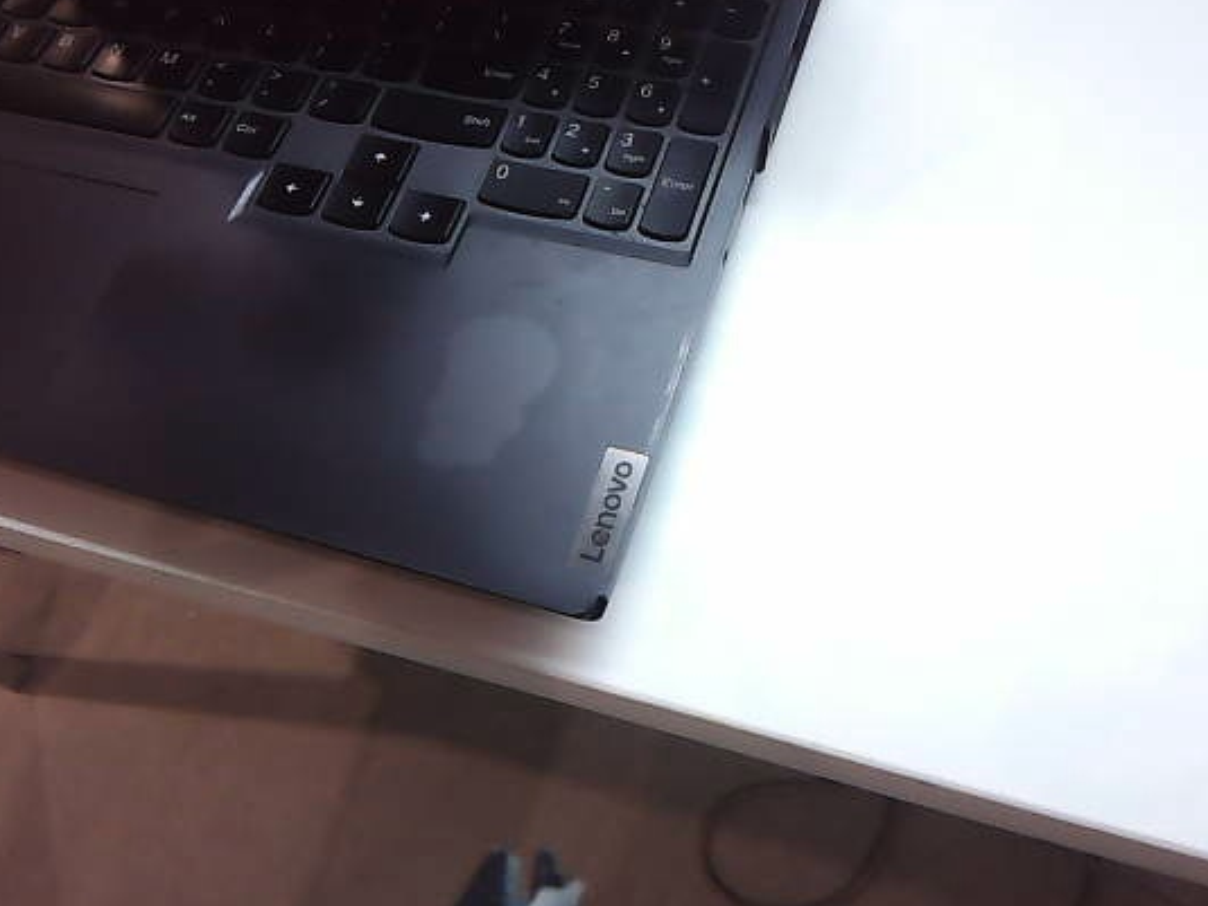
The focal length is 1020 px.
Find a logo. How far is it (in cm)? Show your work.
Position in the image: (622, 471)
Edge pixels: (591, 565), (627, 451)
Apparent size = sqrt((627 - 591)^2 + (565 - 451)^2) = 120 px
Real size ≈ 2.9 cm
Distance from the camera = focal length * real size / apparent size = 1020 * 2.9 / 120 = 24.6 cm
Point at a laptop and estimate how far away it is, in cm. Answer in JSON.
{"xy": [305, 227], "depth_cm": 28.5}
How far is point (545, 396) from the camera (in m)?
0.251
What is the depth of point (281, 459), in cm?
25.1
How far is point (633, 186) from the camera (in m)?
0.279
